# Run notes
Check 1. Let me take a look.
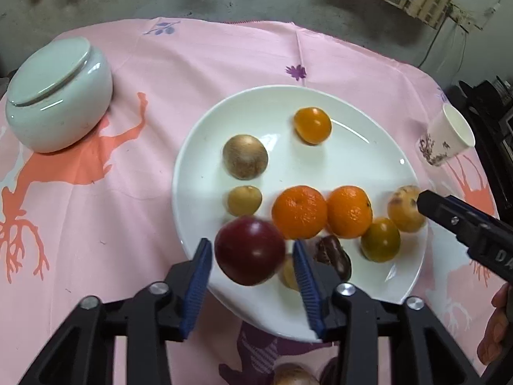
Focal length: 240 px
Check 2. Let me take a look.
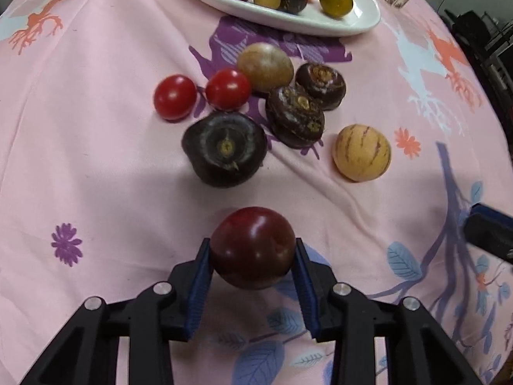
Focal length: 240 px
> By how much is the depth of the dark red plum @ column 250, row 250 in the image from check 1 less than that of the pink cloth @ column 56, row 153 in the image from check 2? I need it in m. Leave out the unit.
0.024
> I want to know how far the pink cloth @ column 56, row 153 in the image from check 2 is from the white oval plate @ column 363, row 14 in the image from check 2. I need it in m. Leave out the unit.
0.350
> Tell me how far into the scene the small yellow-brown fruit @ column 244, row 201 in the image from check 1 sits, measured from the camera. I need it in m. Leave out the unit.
0.187
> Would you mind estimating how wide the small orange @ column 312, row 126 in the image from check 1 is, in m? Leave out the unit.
0.043
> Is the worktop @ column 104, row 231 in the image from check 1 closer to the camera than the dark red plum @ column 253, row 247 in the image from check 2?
nope
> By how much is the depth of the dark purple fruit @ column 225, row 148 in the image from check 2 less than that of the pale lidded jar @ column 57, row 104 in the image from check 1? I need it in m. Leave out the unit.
0.025
